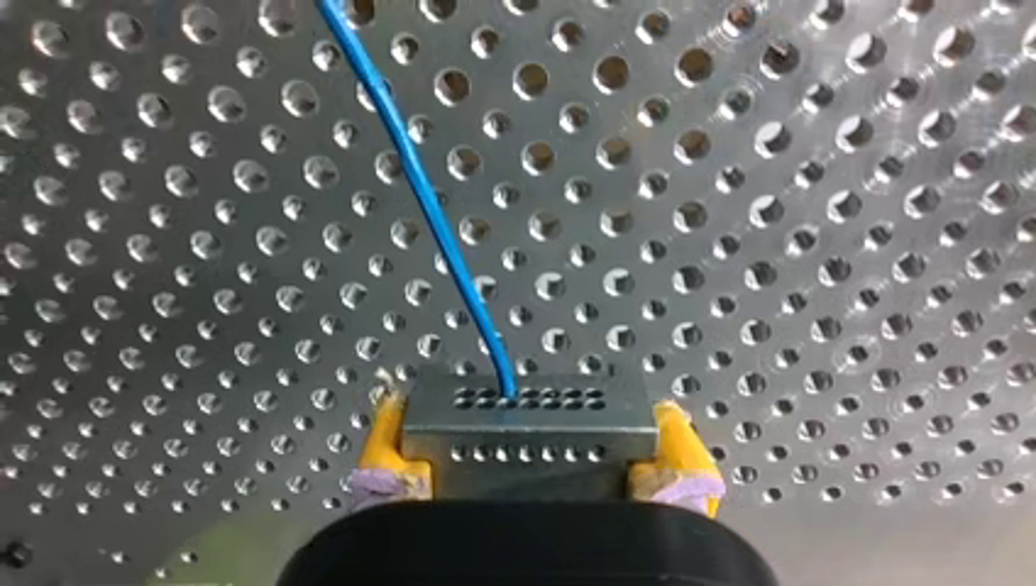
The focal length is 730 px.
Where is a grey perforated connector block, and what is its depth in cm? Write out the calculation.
Position in the image: (548, 445)
Endpoints: (404, 433), (655, 440)
Apparent size = √((655 − 404)² + (440 − 433)²) = 251 px
Real size ≈ 3.9 cm
Depth = focal length × real size / apparent size = 730 × 3.9 / 251 = 11.3 cm
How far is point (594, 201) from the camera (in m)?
0.200
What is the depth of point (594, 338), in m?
0.226
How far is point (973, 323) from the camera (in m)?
0.215
